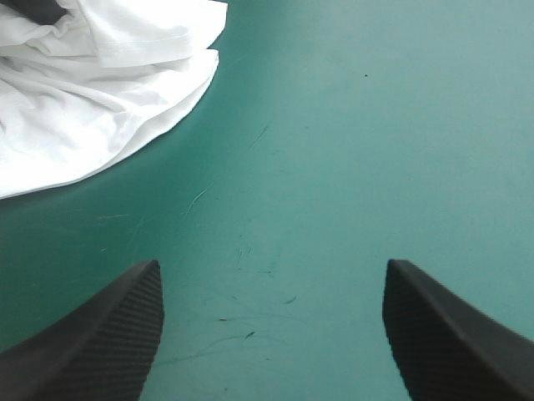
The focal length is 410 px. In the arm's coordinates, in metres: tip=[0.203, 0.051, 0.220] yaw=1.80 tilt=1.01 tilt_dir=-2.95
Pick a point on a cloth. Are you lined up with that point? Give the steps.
Cloth: at (101, 81)
Spot straight below the gripper: (250, 390)
Error right in the picture ≈ -0.136 m
Error up in the picture ≈ 0.231 m
Picture right, in the arm's axes = (cos(yaw), sin(yaw)) = (cos(1.80), sin(1.80)) = (-0.227, 0.974)
Picture up, in the arm's axes = (-sin(yaw), cos(yaw)) = (-0.974, -0.227)
Move = error right × picture right + error up × picture up = -0.136 × (-0.227, 0.974) + 0.231 × (-0.974, -0.227) = (-0.194, -0.185) m
Goal = tip + move = (0.203, 0.051) + (-0.194, -0.185) = (0.009, -0.134) m
Distance to move = √((-0.194)² + (-0.185)²) = 0.268 m
Lined up (within 0.02 m)? 0.268 ≥ 0.02, so no
